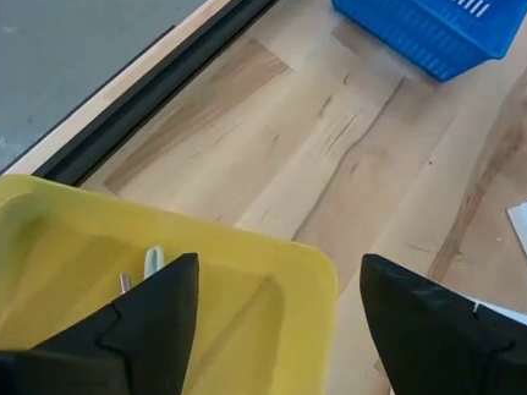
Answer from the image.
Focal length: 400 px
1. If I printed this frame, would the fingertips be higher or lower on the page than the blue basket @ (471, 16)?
Lower
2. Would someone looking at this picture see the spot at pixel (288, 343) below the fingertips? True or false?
True
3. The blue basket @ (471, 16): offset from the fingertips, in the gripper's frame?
Right by 204 mm, up by 94 mm, forward by 316 mm
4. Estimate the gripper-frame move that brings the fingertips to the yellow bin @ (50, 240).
Left by 134 mm, down by 52 mm, forward by 129 mm
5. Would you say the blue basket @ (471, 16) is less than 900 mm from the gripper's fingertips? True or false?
True
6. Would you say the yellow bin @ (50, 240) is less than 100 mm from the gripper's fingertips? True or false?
False
